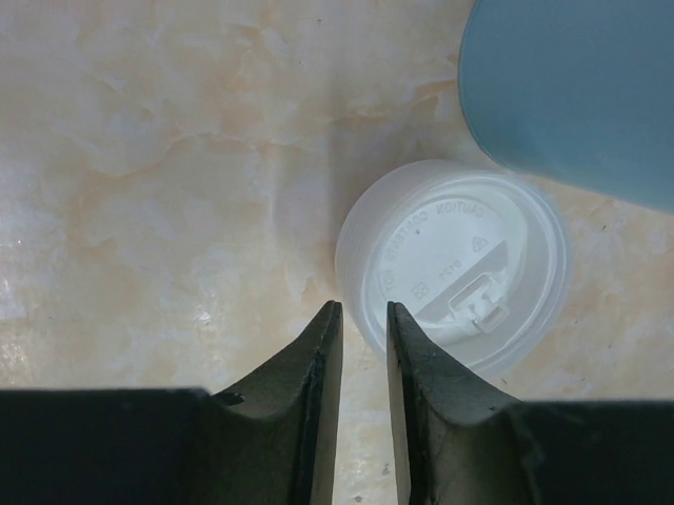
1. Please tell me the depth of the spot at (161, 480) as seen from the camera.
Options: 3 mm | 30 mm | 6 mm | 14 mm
30 mm
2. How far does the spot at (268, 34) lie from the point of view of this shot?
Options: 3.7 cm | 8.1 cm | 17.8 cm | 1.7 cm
17.8 cm
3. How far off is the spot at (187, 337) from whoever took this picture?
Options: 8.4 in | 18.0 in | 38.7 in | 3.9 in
8.4 in
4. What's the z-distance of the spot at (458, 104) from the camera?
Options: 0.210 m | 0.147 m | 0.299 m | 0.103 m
0.210 m
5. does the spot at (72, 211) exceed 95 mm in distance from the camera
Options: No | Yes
Yes
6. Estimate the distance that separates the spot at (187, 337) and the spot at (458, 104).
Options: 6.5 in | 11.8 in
6.5 in
